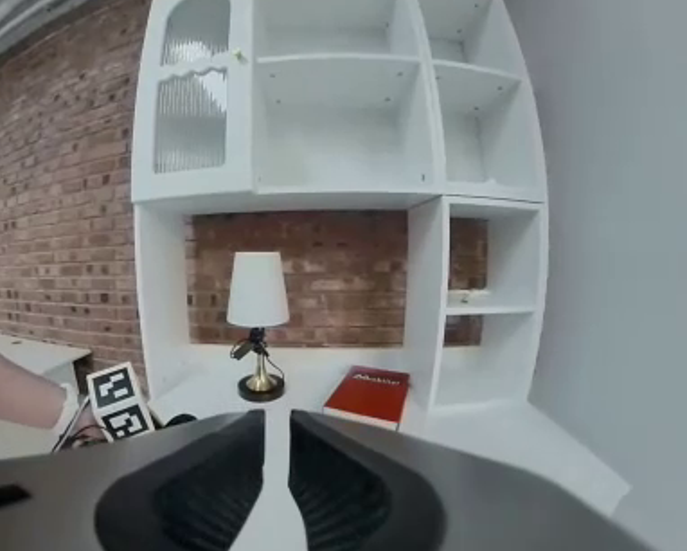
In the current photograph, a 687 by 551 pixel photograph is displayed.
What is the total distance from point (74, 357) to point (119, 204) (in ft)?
2.19

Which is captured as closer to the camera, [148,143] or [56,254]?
[148,143]

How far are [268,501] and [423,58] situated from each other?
3.142 feet

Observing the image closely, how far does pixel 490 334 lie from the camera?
0.84 m

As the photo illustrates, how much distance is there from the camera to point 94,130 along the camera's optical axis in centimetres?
74.2

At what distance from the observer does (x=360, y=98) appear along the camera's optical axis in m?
0.73

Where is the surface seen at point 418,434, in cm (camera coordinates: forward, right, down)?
(55.6, 17.4, 34.2)

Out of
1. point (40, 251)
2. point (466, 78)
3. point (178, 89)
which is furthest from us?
point (40, 251)

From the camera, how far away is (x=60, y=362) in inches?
26.49

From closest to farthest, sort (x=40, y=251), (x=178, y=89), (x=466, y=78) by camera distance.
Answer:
(x=178, y=89) → (x=466, y=78) → (x=40, y=251)

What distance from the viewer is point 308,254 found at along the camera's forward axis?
879 mm

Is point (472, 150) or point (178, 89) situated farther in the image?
point (472, 150)

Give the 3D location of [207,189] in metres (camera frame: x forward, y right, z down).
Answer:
(0.512, -0.280, -0.185)

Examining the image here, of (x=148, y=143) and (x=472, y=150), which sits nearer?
(x=148, y=143)

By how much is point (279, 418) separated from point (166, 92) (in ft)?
2.71

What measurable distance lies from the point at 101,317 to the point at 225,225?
0.67 m

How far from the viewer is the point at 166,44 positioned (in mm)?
465

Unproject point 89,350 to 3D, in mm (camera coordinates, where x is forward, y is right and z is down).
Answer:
(818, -1062, 330)

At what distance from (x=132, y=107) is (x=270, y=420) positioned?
47.72 inches

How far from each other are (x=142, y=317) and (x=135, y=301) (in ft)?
1.37

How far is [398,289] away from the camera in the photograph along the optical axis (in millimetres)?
922

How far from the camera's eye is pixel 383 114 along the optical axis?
2.608 feet

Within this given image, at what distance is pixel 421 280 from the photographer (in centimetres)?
72.7
